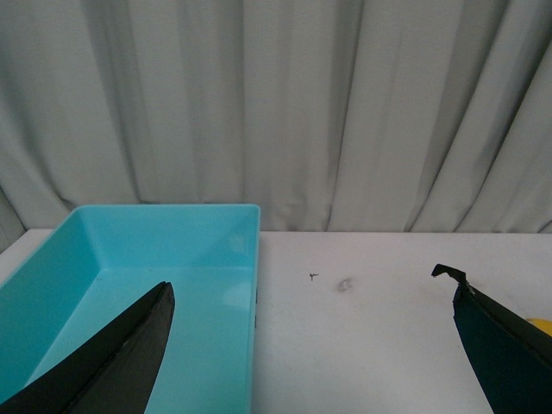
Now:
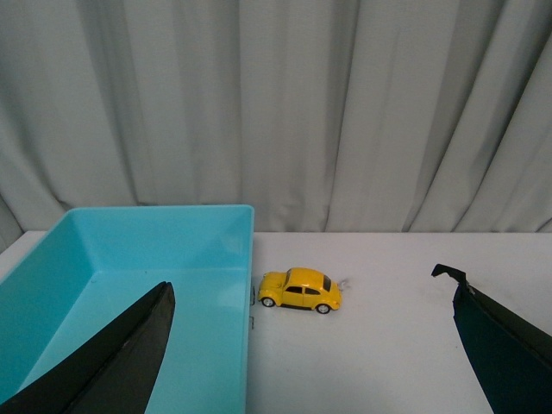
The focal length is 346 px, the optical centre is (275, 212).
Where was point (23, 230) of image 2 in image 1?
[26, 228]
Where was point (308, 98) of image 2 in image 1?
[312, 99]
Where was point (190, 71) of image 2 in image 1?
[194, 71]
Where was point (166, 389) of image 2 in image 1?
[170, 386]
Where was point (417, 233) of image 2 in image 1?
[418, 233]
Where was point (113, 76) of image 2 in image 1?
[118, 75]
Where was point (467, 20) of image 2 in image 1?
[471, 22]
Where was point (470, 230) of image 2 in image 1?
[471, 231]
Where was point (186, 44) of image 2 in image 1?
[191, 44]
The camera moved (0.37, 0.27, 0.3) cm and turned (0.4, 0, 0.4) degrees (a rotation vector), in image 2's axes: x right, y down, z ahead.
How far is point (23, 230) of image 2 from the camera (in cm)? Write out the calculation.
In image 1: (26, 228)
Lens distortion: small
With the camera's turn undone = (26, 228) rotated by (-0.4, 0, -0.4) degrees = (26, 232)
Shift in x = 26 - 23 = 3 px, too small to triangulate
Depth ~ 58.5 cm
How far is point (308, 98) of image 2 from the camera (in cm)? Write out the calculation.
In image 1: (312, 99)
Lens distortion: small
With the camera's turn undone = (312, 99) rotated by (-0.4, 0, -0.4) degrees = (311, 101)
Shift in x = 311 - 308 = 3 px, too small to triangulate
Depth ~ 44.1 cm
